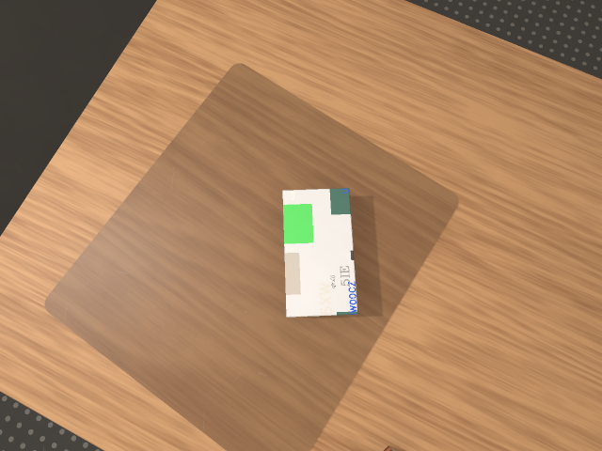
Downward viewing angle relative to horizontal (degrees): 80
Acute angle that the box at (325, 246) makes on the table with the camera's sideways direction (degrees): 88
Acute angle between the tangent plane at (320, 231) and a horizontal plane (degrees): 0
